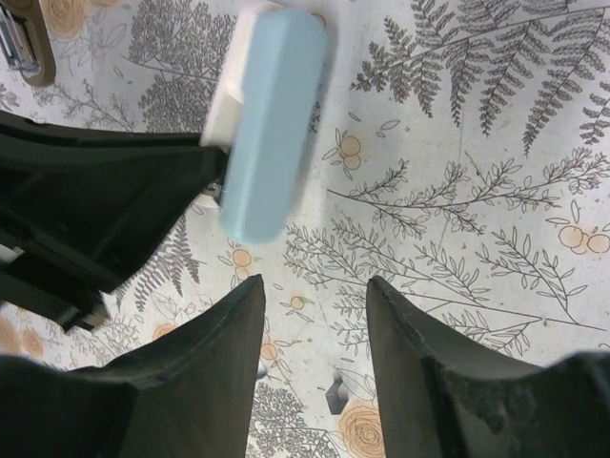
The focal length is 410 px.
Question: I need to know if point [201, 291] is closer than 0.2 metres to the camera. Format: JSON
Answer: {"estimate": false}

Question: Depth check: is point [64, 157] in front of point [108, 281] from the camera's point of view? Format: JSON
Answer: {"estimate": true}

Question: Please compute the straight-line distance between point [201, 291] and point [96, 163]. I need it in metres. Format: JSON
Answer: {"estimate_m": 0.125}

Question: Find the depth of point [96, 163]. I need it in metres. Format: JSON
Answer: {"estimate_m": 0.165}

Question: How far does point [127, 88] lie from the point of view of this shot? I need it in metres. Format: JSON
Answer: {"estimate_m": 0.258}

